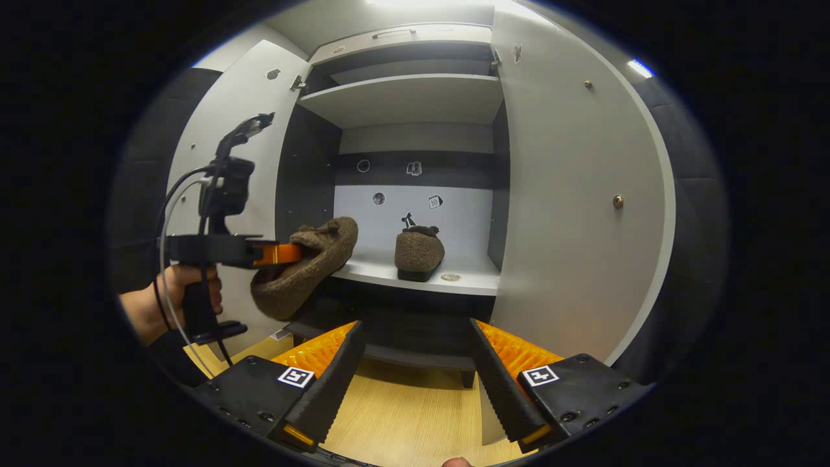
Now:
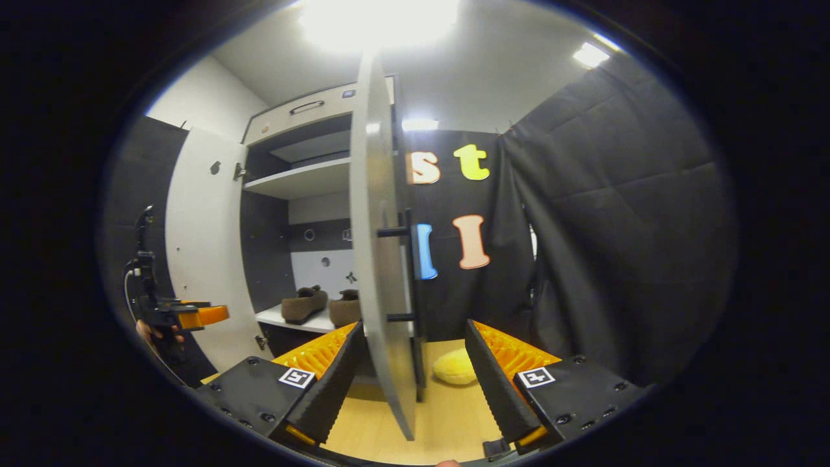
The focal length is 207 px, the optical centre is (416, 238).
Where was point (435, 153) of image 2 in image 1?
hidden
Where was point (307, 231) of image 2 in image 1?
[361, 162]
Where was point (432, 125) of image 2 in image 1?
hidden
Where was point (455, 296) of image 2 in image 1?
hidden
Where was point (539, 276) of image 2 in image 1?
hidden
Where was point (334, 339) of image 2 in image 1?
on the gripper
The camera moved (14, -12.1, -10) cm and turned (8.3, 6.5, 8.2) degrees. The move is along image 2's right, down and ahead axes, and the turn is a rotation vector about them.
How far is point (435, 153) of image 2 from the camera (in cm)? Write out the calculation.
Same point in image 1: hidden, so can't triangulate
Depth by eye ≈ 111.7 cm
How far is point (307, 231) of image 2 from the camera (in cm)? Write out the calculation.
Same point in image 1: (361, 162)
Lens distortion: too large to triangulate
Depth by eye ≈ 70.2 cm
